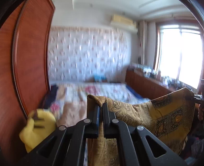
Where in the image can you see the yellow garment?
(36, 128)

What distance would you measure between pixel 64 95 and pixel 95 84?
71.1 centimetres

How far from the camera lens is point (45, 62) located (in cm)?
95.2

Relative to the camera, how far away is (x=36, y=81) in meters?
0.72

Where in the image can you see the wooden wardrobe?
[30, 56]

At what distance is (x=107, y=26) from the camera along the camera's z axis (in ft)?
6.12

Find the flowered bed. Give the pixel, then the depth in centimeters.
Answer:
(108, 91), 139.0 centimeters

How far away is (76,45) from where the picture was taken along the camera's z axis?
1.85 m

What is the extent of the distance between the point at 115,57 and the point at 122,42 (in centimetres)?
52.9

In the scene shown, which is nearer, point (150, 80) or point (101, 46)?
point (150, 80)

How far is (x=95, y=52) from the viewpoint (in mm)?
2061

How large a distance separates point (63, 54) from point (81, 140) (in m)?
2.18

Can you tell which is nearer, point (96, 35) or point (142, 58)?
point (96, 35)

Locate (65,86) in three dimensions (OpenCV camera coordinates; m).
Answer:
(-0.619, 0.061, 1.277)

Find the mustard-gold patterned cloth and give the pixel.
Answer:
[161, 115]

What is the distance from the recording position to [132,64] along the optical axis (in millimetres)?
2256

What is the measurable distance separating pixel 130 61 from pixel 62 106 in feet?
7.70

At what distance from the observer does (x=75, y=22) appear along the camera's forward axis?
1.61 metres

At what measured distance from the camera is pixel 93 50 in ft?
6.64

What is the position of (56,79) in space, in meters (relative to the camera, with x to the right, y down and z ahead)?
(-1.265, -0.102, 1.990)

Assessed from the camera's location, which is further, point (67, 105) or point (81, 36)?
point (81, 36)
